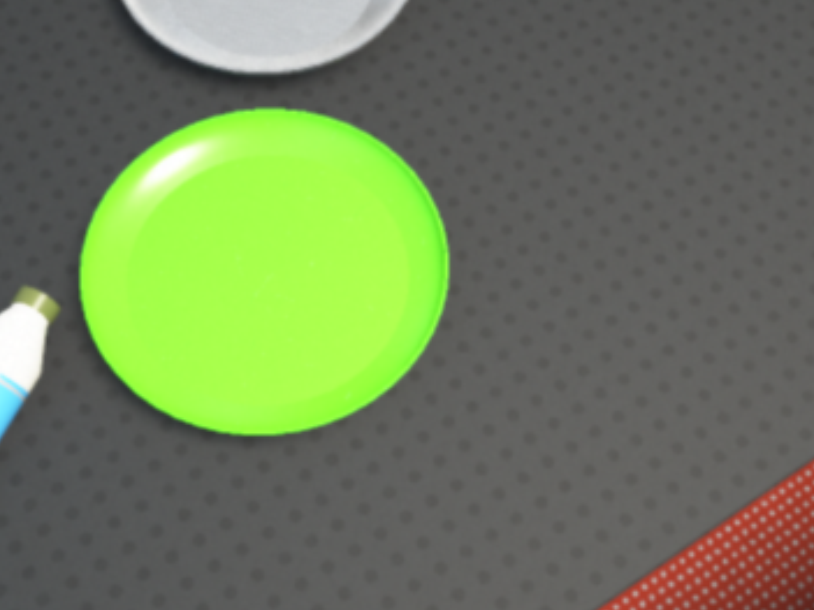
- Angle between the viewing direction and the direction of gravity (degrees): 26
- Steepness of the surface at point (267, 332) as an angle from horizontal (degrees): 0
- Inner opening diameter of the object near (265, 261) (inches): 10.2
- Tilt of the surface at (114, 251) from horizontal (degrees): 26
